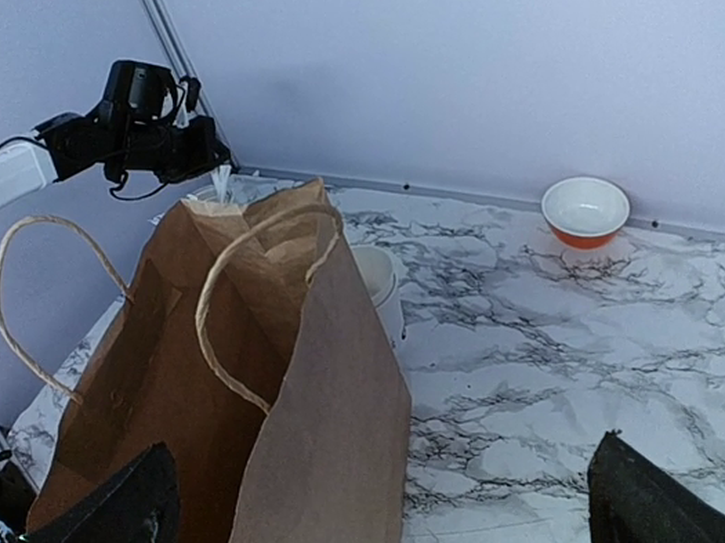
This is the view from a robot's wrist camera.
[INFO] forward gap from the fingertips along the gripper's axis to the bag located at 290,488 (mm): 62
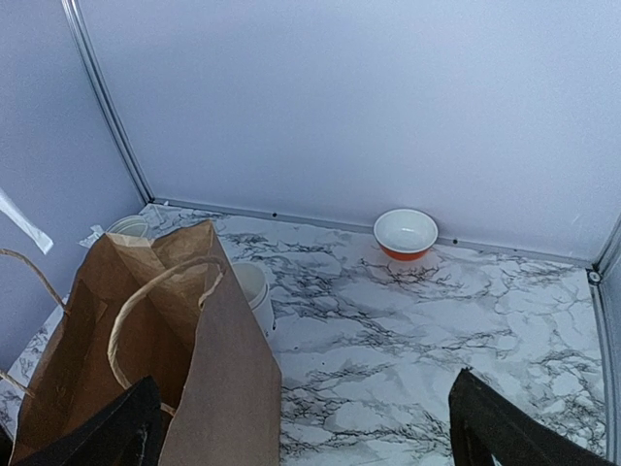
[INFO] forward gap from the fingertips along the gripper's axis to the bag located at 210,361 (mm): 81
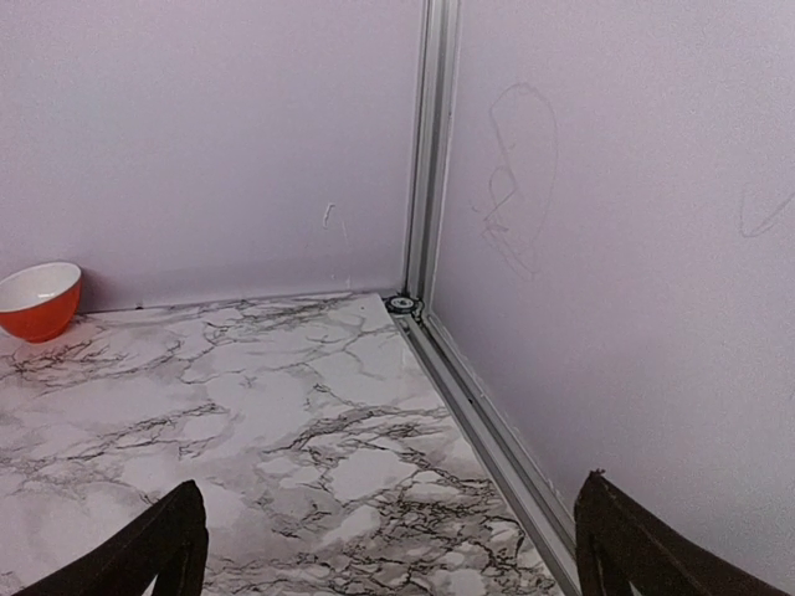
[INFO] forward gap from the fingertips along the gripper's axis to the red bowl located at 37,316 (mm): 216
